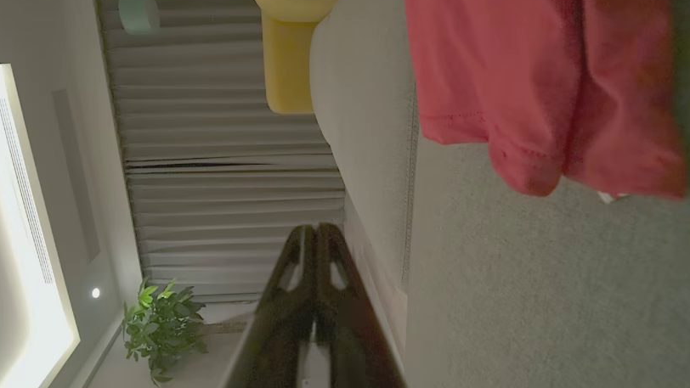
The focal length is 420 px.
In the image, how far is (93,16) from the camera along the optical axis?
315.8 cm

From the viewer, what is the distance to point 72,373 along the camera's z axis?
123.08 inches

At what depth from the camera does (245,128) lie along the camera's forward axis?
365.2 cm

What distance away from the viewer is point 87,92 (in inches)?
131.25

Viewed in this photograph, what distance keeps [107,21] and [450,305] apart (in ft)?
12.62

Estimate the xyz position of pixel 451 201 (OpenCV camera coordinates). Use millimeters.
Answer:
(74, 5, 299)

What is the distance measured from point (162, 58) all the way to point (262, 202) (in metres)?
1.50

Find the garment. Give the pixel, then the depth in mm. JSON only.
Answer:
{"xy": [532, 36], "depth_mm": 144}

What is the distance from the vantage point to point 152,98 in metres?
3.47

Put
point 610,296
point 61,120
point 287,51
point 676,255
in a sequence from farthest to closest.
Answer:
1. point 61,120
2. point 287,51
3. point 610,296
4. point 676,255

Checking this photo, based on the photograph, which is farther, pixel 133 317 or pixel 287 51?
pixel 133 317

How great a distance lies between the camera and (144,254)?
155.25 inches

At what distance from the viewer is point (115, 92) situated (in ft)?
11.23

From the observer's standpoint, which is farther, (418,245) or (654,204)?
(418,245)

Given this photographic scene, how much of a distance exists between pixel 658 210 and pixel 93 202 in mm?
4212

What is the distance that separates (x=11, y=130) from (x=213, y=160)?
4.992 feet

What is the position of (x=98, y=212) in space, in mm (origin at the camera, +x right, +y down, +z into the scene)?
(-2268, 171, 3678)

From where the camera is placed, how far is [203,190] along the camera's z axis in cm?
380.0
